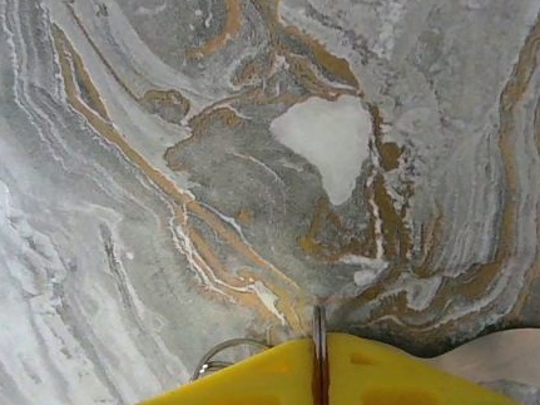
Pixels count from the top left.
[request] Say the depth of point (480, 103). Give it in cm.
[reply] 8.7 cm
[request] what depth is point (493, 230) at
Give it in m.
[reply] 0.093 m
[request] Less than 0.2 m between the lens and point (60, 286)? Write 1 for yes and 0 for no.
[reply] 1
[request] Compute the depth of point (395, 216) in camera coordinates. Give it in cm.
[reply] 9.7 cm
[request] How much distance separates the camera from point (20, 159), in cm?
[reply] 11.2 cm
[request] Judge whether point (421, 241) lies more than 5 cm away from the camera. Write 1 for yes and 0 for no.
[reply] 1
